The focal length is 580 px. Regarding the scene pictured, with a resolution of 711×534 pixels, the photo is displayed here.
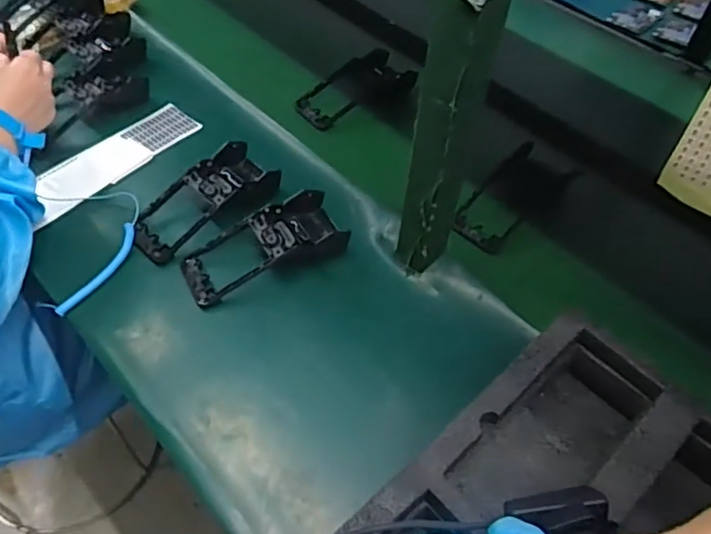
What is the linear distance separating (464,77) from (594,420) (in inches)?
13.01

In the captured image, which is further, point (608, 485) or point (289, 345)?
point (289, 345)

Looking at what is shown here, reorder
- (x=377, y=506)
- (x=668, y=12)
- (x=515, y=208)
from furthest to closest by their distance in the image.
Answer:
(x=668, y=12), (x=515, y=208), (x=377, y=506)

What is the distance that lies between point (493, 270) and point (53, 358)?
59.1 cm

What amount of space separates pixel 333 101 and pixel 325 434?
19.41 inches

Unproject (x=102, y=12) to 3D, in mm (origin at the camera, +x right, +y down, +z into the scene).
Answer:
(-395, -397, 929)

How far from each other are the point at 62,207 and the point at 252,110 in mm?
275

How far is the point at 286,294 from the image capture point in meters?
0.641

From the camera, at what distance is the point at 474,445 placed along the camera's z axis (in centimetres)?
47.4

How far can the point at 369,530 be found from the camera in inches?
16.39

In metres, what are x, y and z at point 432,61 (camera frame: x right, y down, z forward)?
(0.064, -0.168, 0.486)

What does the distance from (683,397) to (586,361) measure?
89mm

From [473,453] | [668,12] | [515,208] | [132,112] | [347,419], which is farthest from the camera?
[668,12]

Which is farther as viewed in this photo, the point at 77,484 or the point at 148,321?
the point at 77,484

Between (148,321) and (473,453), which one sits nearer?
(473,453)

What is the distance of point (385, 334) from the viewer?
611 mm

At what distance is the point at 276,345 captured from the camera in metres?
0.611

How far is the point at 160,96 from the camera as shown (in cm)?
84.9

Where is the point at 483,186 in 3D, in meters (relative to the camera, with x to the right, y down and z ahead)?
(0.162, -0.102, 0.742)

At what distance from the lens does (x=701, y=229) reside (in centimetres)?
88.4

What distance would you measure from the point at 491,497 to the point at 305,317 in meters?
0.268

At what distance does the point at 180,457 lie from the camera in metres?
0.512

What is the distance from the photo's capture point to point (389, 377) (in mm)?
589
